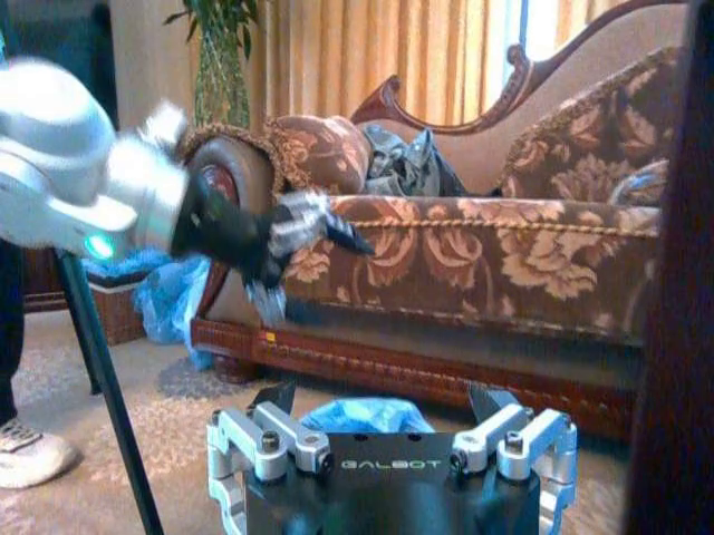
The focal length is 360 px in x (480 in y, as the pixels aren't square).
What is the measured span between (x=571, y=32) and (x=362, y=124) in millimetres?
1270

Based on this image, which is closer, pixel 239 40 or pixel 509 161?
pixel 509 161

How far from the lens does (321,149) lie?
112.2 centimetres

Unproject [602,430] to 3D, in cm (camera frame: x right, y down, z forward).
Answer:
(56.8, 27.0, 84.3)

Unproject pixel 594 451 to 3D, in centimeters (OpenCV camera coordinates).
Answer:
(59.6, 33.5, 91.8)

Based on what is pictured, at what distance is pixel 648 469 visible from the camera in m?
0.510

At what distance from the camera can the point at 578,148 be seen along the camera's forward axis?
129.2 cm

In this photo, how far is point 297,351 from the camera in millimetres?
1083

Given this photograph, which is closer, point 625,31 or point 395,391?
point 395,391

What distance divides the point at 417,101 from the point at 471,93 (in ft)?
1.059

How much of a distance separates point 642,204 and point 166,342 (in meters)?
1.633

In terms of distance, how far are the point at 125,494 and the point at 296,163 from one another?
74.8cm

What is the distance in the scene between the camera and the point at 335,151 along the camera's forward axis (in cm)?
116.1

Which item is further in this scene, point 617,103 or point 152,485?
point 617,103

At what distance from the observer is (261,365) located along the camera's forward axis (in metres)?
1.227

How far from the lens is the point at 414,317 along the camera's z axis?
885 mm

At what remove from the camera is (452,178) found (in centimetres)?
144.3
